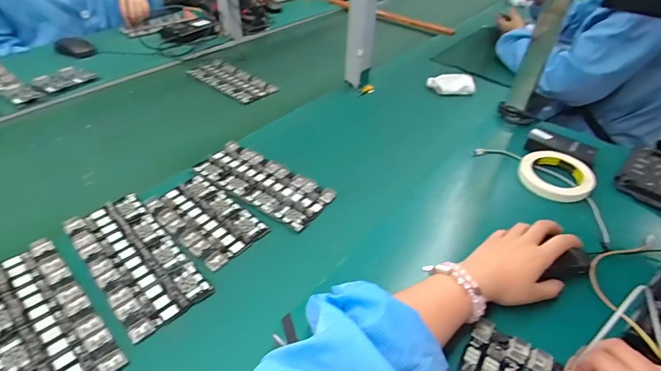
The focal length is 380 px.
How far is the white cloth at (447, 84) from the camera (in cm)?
87.6
